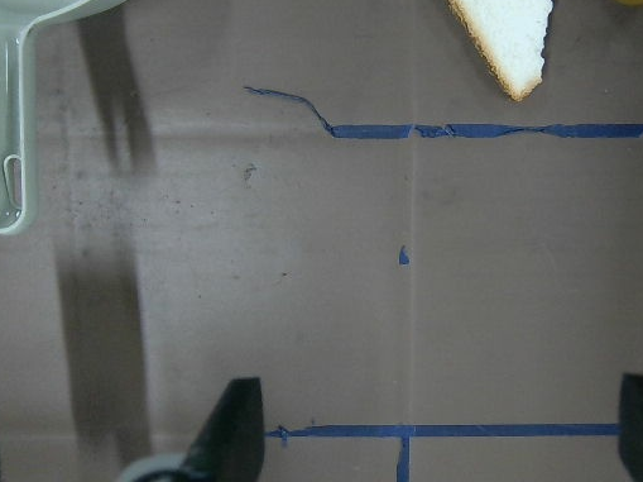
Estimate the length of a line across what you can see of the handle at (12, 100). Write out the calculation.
Physical span ≈ 12.9 cm
Edge pixels: (12, 27), (12, 233)
Apparent span = 233 − 27 = 206 px
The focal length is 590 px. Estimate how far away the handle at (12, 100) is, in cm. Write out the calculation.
Depth = focal length × physical span ÷ apparent span = 590 × 12.9 ÷ 206 = 36.9 cm
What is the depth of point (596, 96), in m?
0.434
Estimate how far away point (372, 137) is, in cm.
43.6
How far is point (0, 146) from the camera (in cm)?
35.6
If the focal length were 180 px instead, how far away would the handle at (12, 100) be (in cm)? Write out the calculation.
Depth = focal length × physical span ÷ apparent span = 180 × 12.9 ÷ 206 = 11.3 cm
